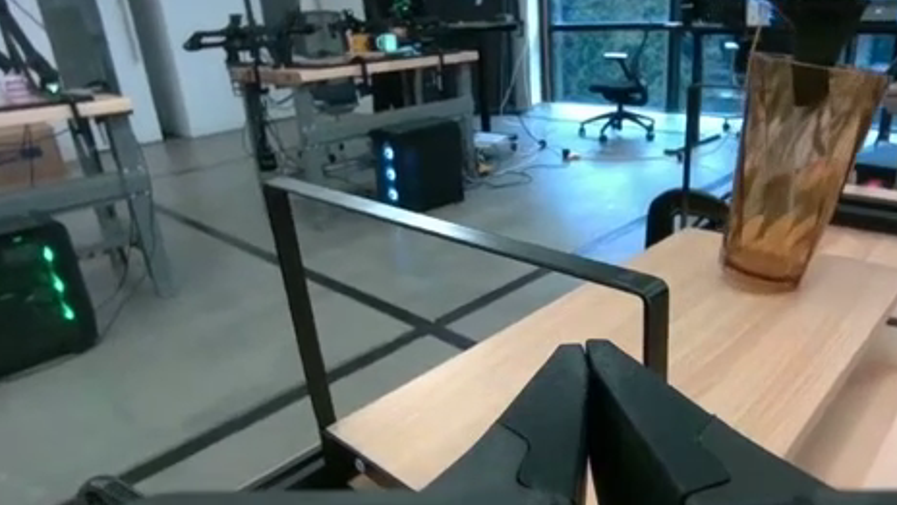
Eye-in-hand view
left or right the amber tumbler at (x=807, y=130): right
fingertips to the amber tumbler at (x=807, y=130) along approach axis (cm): 32.6
